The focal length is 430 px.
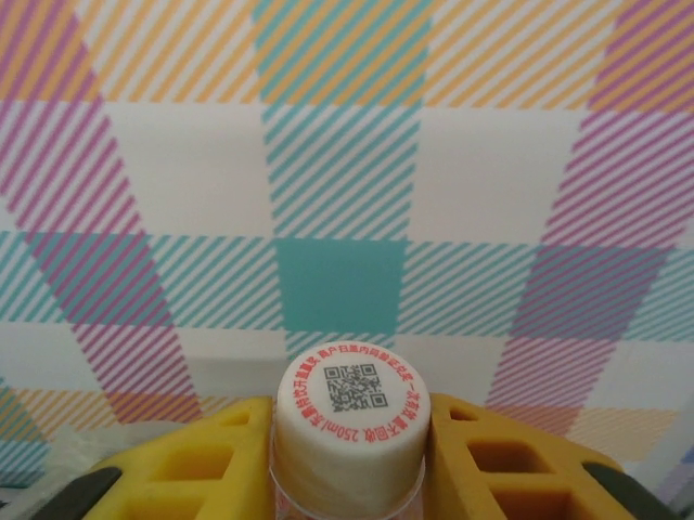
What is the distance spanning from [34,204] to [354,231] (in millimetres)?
208

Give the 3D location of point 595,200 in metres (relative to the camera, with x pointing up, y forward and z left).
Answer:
(0.037, 0.259, -0.156)

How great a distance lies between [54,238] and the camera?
0.290m

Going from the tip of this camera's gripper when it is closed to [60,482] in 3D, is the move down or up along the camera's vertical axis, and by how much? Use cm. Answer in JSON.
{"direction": "down", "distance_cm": 7.3}

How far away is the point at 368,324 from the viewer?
328mm

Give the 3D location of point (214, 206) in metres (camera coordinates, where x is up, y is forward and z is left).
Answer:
(0.035, 0.270, 0.081)

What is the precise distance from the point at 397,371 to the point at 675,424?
45.1 centimetres

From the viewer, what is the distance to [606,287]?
300mm

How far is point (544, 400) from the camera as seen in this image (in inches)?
14.86

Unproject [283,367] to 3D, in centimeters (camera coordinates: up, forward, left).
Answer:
(-9.0, 36.1, 4.9)

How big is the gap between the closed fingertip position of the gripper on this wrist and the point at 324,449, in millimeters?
25

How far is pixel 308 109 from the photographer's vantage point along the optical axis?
0.763 ft

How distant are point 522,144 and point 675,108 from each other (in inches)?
3.11

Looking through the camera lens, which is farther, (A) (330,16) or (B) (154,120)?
(B) (154,120)

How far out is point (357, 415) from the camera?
0.242 feet

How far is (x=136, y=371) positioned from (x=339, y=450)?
358mm

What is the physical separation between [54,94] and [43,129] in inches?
0.94

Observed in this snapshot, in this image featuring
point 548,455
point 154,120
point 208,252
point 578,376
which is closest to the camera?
point 548,455

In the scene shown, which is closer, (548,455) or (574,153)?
(548,455)

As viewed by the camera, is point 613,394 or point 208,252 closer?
point 208,252

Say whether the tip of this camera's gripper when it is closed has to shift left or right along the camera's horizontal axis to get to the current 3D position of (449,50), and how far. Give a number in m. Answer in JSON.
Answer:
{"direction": "right", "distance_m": 0.053}

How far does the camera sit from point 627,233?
0.273 metres

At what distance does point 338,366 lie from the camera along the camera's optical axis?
0.083 metres

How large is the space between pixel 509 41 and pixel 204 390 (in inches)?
13.86

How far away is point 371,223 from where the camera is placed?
0.900ft

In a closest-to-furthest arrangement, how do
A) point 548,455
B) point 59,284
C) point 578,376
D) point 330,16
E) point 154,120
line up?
point 548,455
point 330,16
point 154,120
point 59,284
point 578,376

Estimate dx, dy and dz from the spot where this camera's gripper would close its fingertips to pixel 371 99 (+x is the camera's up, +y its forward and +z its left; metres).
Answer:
(0.122, 0.135, -0.014)
